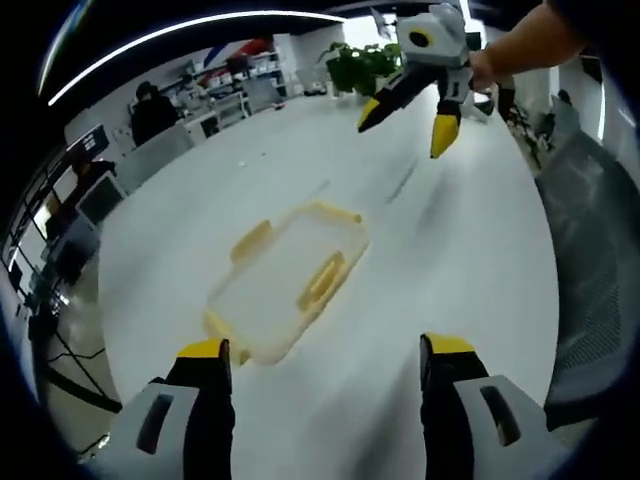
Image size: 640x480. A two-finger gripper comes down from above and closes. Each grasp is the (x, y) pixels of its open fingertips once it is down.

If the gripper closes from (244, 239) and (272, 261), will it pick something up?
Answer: Yes

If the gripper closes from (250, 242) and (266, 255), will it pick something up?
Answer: Yes

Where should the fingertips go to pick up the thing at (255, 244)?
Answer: [[232, 273], [280, 229]]

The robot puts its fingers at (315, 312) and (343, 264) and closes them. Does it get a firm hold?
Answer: No

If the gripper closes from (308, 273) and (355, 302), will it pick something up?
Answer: Yes

